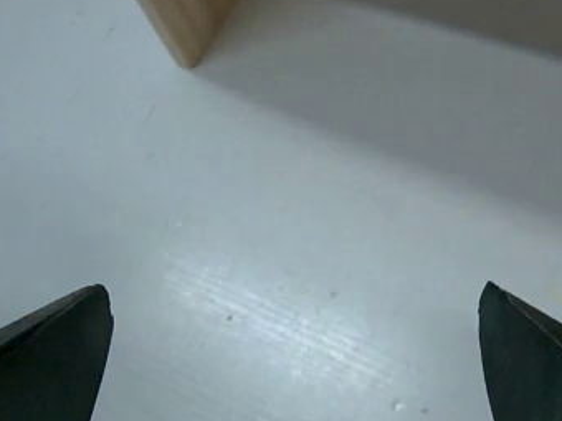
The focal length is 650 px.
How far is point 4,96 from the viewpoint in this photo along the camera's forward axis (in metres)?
0.498

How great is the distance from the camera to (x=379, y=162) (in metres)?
0.403

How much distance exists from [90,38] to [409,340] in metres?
0.329

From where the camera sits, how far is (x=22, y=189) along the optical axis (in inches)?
18.07

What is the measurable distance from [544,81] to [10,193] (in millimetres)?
364

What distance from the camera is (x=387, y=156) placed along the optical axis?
404mm

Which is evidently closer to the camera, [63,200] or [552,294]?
[552,294]

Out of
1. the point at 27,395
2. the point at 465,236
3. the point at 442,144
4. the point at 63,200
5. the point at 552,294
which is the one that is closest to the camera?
the point at 27,395

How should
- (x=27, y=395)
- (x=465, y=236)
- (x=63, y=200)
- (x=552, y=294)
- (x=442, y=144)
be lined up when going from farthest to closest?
(x=63, y=200) > (x=442, y=144) > (x=465, y=236) > (x=552, y=294) > (x=27, y=395)

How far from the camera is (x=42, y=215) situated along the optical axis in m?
0.446

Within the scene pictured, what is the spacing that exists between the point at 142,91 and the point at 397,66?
180mm

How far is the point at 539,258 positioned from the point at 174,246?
0.219 m

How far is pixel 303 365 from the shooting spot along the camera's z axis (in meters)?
0.364

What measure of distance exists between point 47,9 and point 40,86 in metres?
0.075

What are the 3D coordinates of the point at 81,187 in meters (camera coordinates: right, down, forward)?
(-0.134, -0.016, 0.448)

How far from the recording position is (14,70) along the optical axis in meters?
0.506

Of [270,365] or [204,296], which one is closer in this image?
[270,365]

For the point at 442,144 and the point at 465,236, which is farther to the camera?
the point at 442,144

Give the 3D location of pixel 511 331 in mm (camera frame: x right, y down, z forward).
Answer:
(44, 23, 120)

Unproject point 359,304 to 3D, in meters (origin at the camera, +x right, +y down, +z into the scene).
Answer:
(0.045, 0.054, 0.370)

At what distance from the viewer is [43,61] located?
0.502m

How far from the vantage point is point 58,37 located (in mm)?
509

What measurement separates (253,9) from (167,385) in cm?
27.0
